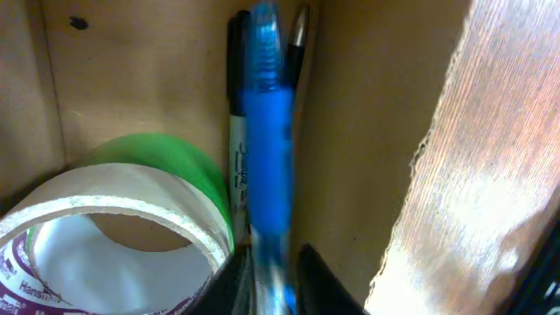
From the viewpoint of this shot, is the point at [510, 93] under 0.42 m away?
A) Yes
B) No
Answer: A
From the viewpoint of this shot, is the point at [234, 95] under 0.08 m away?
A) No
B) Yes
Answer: A
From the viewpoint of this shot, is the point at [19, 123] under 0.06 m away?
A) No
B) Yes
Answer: A
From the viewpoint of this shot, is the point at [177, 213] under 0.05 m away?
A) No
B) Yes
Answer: A
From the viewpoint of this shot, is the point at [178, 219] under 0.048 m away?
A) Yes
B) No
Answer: B
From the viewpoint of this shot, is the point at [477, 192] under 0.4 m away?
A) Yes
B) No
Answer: A
